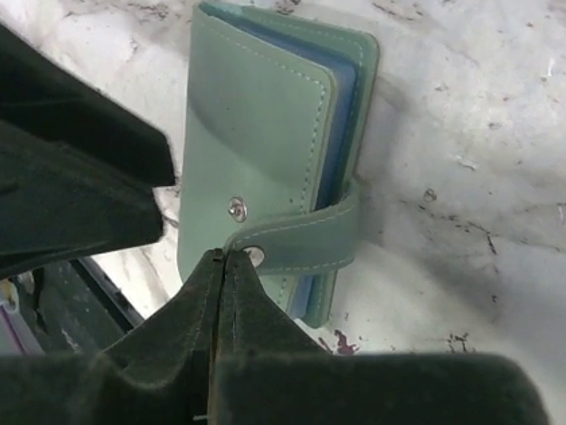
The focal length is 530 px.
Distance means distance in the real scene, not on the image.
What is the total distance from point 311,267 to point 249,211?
0.090 feet

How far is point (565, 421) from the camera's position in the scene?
14.2cm

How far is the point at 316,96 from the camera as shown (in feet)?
0.449

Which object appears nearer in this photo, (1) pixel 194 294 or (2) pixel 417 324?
(1) pixel 194 294

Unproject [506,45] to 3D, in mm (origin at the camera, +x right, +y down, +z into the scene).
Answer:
(53, -40, 127)

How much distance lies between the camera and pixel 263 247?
0.151 meters

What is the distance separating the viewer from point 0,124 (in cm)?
11.0

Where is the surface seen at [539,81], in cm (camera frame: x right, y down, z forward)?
(5.9, -3.0, 12.4)

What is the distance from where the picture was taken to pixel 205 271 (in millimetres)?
124

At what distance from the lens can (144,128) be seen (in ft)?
0.474

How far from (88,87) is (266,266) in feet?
0.232

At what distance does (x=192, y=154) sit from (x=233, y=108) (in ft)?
0.111

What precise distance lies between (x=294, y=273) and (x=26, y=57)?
0.095 meters

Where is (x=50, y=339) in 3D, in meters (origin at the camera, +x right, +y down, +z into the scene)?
(-0.195, 0.106, 0.433)

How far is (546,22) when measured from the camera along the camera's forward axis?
0.393 feet

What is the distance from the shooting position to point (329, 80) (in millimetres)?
133

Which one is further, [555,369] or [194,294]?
[555,369]

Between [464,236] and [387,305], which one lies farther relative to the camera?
[387,305]

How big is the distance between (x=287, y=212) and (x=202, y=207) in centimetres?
4.7

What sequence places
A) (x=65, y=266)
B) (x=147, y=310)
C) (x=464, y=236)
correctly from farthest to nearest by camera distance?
(x=65, y=266), (x=147, y=310), (x=464, y=236)

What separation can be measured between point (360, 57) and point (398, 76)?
0.012m

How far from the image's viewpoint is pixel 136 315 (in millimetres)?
317

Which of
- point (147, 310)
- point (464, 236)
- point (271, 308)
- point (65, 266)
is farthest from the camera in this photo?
point (65, 266)
